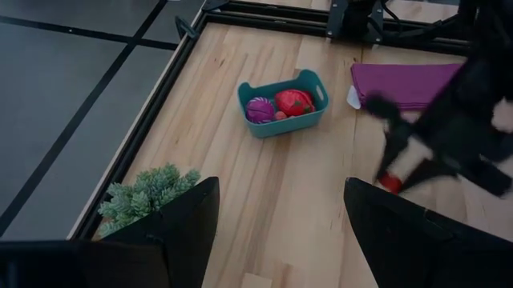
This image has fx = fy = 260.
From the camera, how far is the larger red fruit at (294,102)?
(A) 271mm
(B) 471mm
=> (B) 471mm
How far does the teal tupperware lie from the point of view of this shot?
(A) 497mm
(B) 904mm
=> (A) 497mm
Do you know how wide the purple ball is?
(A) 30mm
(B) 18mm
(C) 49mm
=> (C) 49mm
